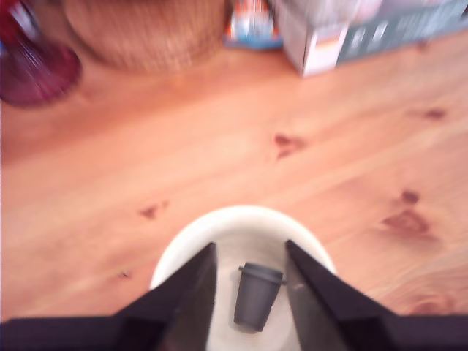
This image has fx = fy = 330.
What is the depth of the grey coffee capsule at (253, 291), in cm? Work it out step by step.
Actual size ≈ 4.2 cm
Opposite edges: (237, 324), (266, 267)
Size in pixels = √((266 − 237)² + (324 − 267)²) = 64 px
Distance = focal length × actual size / size in pixels = 330 × 4.2 / 64 = 21.7 cm
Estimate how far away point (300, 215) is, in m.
0.272
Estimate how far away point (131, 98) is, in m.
0.319
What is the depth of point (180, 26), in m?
0.314
